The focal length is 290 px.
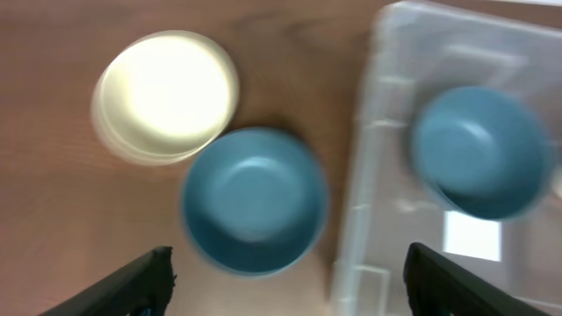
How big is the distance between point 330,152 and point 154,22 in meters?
0.340

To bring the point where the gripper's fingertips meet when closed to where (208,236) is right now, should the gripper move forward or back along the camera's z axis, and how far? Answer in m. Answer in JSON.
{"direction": "forward", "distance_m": 0.242}

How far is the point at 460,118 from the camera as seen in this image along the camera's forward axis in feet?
1.305

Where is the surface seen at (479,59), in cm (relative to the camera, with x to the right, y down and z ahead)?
(23.9, -12.1, 34.5)

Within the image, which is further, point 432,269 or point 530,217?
point 530,217

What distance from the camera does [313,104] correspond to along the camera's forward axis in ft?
1.385

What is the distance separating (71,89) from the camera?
41.5 centimetres

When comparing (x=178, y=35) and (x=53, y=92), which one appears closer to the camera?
(x=178, y=35)

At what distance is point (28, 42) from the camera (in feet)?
1.406

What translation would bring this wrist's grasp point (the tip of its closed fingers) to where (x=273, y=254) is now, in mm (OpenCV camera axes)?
(-11, 84, 256)

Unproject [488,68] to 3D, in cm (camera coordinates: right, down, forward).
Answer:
(26.1, -11.5, 35.8)

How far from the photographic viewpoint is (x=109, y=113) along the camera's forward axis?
34.2cm

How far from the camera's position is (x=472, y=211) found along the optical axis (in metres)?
0.345

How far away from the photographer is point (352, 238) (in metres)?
0.383

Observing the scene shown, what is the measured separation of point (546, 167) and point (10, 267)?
67.3 cm

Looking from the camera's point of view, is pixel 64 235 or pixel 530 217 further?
pixel 530 217

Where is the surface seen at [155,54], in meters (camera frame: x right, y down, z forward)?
(-0.173, -0.141, 0.384)

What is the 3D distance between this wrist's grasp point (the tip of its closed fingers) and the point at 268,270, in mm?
240

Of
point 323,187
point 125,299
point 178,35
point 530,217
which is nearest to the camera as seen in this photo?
point 125,299

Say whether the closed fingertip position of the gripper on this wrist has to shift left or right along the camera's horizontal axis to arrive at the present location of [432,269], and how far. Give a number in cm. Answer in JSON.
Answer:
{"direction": "right", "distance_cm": 4.2}

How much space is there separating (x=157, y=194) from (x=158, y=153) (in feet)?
0.224

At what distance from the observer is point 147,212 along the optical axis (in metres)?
0.381

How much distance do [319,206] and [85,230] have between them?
0.308 meters

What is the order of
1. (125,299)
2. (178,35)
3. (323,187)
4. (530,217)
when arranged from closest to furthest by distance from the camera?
(125,299) → (323,187) → (178,35) → (530,217)

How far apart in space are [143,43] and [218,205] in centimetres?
23.1

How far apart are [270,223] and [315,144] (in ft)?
0.417

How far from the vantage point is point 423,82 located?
16.34 inches
